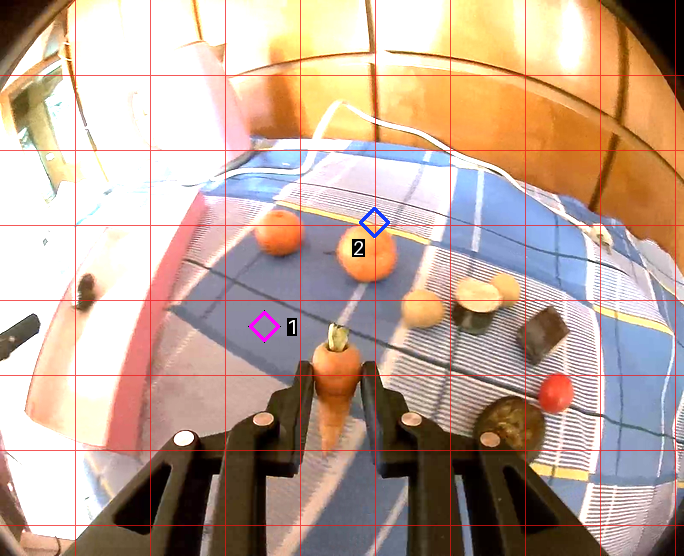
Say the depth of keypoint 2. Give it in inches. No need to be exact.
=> 9 in
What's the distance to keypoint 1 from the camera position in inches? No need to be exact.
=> 7 in
